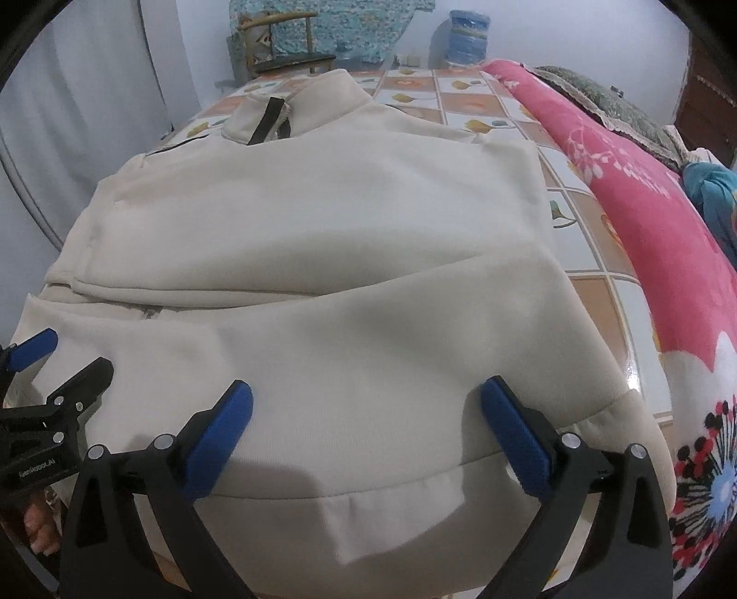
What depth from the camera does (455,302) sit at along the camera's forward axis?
0.353 feet

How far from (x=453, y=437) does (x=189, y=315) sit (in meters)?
0.144

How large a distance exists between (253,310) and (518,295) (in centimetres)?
12.2

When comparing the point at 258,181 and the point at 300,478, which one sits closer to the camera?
the point at 300,478

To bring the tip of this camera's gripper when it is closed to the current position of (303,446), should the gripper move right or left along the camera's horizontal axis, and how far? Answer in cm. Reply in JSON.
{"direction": "left", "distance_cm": 2.4}

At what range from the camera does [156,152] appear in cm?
25.3

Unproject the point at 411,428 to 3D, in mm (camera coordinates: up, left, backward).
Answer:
(-48, -18, -100)

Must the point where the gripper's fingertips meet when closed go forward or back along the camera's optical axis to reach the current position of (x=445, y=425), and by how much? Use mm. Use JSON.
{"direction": "back", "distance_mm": 30}

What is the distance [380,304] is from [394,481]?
2.77 inches

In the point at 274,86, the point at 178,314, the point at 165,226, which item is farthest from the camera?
the point at 274,86

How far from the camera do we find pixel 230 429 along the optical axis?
8.5 centimetres

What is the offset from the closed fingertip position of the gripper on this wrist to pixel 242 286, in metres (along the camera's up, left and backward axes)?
(0.045, 0.062, -0.004)

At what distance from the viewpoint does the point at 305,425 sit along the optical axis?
10.3 centimetres

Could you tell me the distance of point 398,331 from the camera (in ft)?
0.366

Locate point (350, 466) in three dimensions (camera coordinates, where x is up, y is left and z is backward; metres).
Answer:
(-0.062, 0.005, -0.094)

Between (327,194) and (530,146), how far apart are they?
18.7cm

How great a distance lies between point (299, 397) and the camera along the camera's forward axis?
0.358 feet

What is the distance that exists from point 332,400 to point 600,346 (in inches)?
4.53

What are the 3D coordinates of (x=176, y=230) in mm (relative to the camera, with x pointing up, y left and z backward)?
(50, 130, -160)

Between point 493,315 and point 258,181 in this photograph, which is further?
point 258,181

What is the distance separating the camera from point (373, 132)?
20.6cm

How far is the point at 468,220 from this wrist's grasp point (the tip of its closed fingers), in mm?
96

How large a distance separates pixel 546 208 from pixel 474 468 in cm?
16.0

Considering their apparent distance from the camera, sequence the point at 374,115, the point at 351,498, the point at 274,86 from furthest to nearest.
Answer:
the point at 274,86 → the point at 374,115 → the point at 351,498

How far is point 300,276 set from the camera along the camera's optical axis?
12.9 centimetres

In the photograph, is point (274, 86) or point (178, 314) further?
point (274, 86)

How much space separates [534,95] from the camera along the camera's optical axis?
1.066 ft
